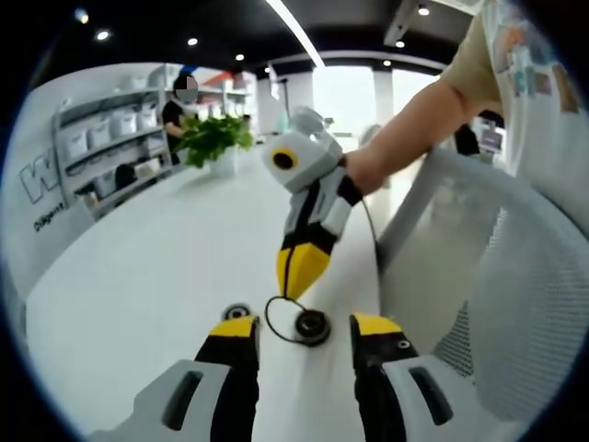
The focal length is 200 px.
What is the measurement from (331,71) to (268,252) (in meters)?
5.546

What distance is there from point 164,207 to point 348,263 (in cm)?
64.4

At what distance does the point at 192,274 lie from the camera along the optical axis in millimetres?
285

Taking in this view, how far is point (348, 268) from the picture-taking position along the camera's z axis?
0.280 m

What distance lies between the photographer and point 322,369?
15.5 cm

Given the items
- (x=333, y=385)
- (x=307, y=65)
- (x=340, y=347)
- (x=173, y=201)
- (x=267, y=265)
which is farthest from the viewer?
(x=307, y=65)

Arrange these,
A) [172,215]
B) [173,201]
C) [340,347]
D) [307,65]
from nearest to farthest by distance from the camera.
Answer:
[340,347] < [172,215] < [173,201] < [307,65]

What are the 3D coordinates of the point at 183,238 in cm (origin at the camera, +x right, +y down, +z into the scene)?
(-26.5, 2.8, 38.6)

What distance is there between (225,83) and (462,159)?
380.5 cm

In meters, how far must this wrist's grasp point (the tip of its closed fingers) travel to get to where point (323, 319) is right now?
0.084

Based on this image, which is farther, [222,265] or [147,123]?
[147,123]

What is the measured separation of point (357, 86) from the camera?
399.2 cm

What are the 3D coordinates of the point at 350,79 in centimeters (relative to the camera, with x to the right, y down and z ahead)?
(128.6, -383.8, 394.3)

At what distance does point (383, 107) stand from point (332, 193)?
545.2 centimetres

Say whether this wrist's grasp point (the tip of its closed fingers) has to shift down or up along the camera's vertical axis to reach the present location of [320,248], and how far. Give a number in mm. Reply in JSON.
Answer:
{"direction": "up", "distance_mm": 41}

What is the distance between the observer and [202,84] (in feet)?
8.708

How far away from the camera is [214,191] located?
651 millimetres

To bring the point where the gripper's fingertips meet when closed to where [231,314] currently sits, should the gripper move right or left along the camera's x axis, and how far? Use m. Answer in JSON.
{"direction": "left", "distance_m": 0.083}

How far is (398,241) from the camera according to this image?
0.941ft

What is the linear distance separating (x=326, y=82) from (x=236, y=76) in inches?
90.16

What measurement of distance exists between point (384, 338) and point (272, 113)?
5.358m

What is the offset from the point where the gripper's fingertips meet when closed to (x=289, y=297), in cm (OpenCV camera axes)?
(-1.3, 0.1, 3.9)

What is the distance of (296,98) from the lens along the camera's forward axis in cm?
445.8

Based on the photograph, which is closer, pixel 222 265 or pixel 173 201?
pixel 222 265

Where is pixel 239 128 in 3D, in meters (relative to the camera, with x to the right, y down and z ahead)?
(-0.264, -0.424, 0.741)

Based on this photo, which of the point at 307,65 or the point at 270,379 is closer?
the point at 270,379

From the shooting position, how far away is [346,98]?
421.5 centimetres
